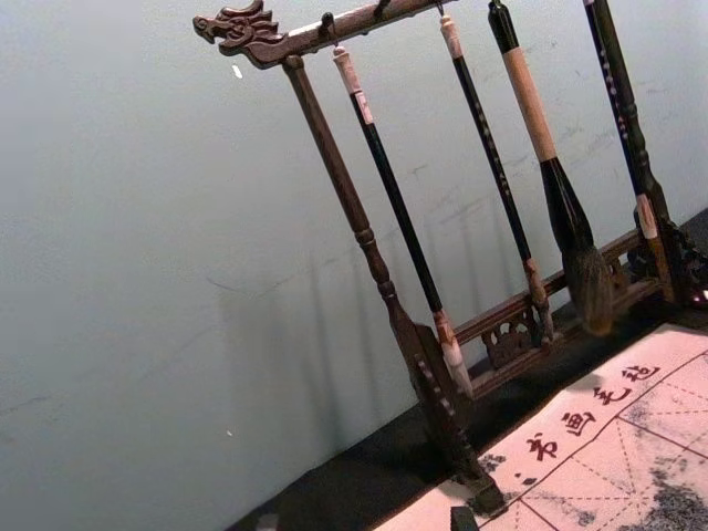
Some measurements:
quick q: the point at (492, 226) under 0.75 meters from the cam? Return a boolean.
true
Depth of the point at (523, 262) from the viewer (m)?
0.301
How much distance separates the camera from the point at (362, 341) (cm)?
39.9
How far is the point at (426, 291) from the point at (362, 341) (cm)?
12.4
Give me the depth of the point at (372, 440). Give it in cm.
31.7
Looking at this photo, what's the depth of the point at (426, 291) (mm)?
295
